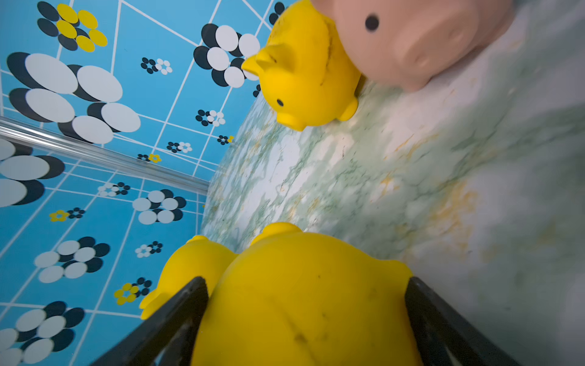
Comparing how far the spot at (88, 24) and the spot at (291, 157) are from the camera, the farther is the spot at (88, 24).
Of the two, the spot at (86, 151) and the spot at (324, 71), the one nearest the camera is the spot at (324, 71).
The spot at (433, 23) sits 10.5 centimeters from the camera.
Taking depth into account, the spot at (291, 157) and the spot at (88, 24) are 57.3 centimeters apart.
